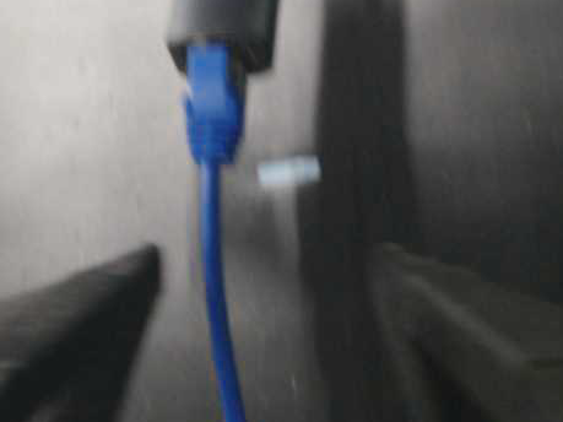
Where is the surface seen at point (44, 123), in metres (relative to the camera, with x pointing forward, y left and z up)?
(0.255, 0.076, 0.028)

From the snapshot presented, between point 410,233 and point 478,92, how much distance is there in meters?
0.051

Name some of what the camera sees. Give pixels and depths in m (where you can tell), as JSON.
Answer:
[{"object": "LAN cable", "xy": [215, 334]}, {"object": "plug", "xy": [212, 107], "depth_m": 0.179}]

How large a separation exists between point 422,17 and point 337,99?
0.040 meters

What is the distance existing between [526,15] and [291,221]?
0.101 metres

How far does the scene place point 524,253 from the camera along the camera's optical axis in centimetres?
22.1

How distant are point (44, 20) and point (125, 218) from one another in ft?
0.278

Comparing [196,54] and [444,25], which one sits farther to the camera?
[444,25]

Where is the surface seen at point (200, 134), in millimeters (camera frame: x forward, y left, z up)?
(179, 18, 17)

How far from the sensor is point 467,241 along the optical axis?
0.223 m

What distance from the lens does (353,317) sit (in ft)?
0.712

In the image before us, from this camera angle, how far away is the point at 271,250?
0.228m

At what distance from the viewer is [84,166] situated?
0.246 m

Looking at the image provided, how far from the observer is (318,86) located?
0.816ft

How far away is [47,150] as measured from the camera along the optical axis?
250mm

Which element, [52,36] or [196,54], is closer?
[196,54]

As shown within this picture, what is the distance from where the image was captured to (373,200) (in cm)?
23.2
